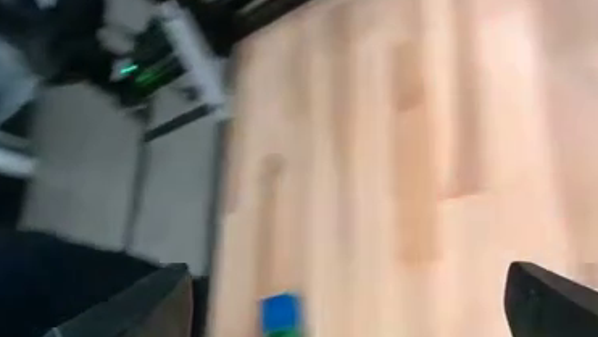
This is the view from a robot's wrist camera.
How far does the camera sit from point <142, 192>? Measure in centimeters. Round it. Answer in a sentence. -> The camera sees point <142, 192> at a depth of 264 cm.
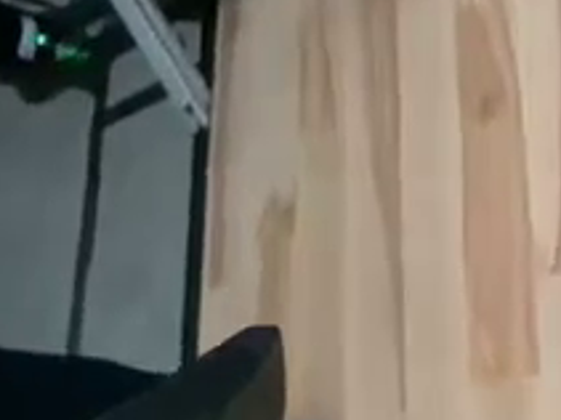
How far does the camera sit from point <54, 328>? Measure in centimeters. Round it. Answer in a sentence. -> The camera sees point <54, 328> at a depth of 276 cm.
